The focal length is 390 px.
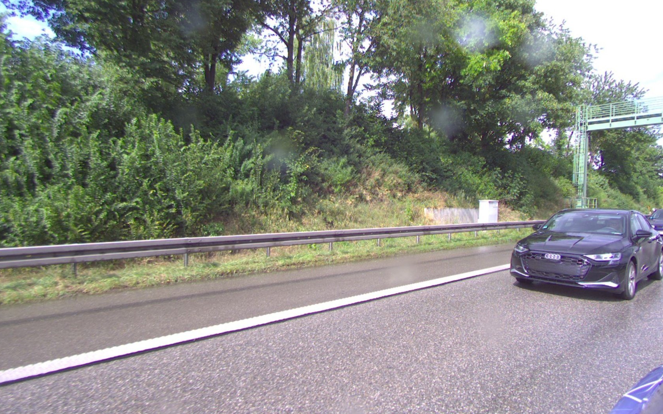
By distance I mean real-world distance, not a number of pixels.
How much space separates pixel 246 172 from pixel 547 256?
31.9ft

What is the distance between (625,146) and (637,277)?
57387 millimetres

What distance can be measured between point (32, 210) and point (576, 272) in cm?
1044

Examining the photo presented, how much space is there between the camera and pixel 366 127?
21.9 meters

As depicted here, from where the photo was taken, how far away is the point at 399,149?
71.7 ft

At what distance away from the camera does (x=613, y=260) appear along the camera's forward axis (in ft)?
20.3

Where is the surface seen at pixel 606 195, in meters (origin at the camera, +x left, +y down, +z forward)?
(-26.53, -1.07, 38.14)

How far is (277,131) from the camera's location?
15.3m

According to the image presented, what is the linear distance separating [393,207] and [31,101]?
13793 millimetres

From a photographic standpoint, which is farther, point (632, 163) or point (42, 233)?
point (632, 163)

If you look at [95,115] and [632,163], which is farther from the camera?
[632,163]

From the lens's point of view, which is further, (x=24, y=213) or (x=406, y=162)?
(x=406, y=162)

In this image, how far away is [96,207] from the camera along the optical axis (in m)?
9.09

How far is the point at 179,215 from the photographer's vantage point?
10.6 m

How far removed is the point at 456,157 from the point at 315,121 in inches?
403

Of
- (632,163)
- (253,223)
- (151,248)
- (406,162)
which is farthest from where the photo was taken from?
(632,163)

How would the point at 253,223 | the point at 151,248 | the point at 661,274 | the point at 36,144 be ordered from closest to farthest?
1. the point at 151,248
2. the point at 661,274
3. the point at 36,144
4. the point at 253,223

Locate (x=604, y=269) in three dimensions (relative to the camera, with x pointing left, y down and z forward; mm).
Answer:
(-4219, 926, 6131)

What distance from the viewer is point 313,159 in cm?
1610

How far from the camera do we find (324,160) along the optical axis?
16.8 m

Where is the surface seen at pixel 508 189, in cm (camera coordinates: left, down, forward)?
(-1229, -115, 2726)

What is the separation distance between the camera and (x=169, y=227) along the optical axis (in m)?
10.4

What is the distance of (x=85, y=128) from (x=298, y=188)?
23.8ft
